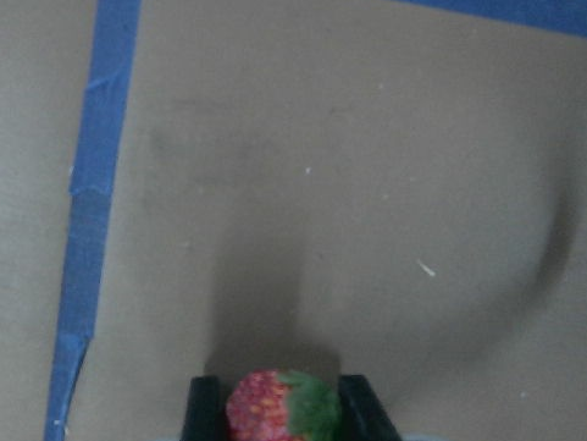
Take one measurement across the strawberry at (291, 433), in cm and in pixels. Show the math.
Real span ≈ 2.6 cm
Endpoints: (229, 436), (340, 432)
Span in the image = √((340 − 229)² + (436 − 432)²) = 111 px
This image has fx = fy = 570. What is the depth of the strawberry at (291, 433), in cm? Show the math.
Depth = focal length × real span / span in the image = 570 × 2.6 / 111 = 13.4 cm
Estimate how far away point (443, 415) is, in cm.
15.9
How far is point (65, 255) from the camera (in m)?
0.147
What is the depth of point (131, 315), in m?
0.151
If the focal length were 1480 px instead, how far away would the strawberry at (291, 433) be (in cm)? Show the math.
Depth = focal length × real span / span in the image = 1480 × 2.6 / 111 = 34.7 cm
